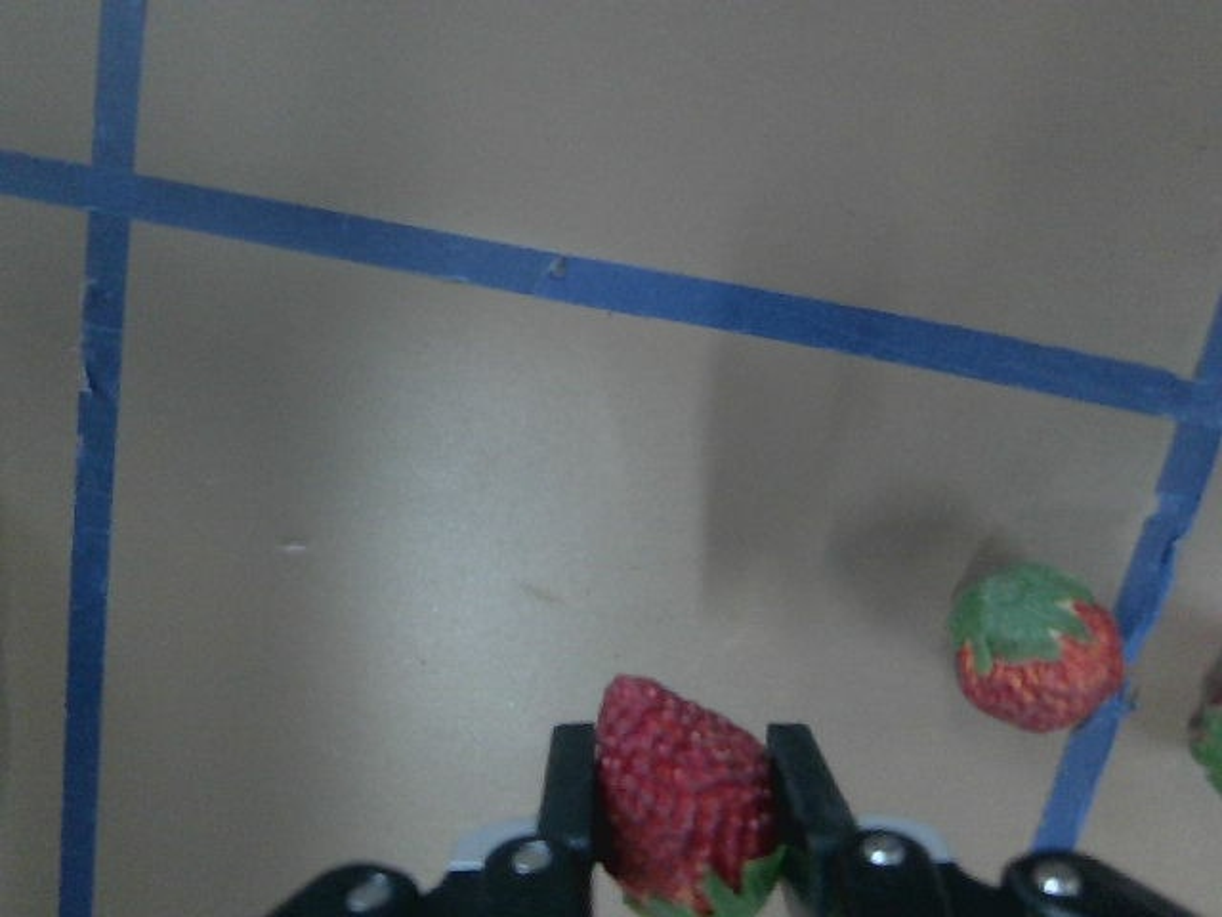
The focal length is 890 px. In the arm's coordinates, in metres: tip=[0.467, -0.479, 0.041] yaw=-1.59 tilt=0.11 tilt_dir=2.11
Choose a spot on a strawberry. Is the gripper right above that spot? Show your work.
Strawberry: pixel (1037, 648)
Spot straight below the gripper: (686, 682)
Offset right in the image: about 0.066 m
Offset up in the image: about 0.020 m
Image right, in the arm's axes = (cos(yaw), sin(yaw)) = (cos(-1.59), sin(-1.59)) = (-0.019, -1.000)
Image up, in the arm's axes = (-sin(yaw), cos(yaw)) = (1.000, -0.019)
Move = offset right * image right + offset up * image up = 0.066 * (-0.019, -1.000) + 0.020 * (1.000, -0.019) = (0.019, -0.066) m
New position = tip + move = (0.467, -0.479) + (0.019, -0.066) = (0.486, -0.545) m
Distance to move = sqrt(0.019^2 + (-0.066)^2) = 0.069 m
Lined up (within 0.02 m)? 0.069 >= 0.02, so no
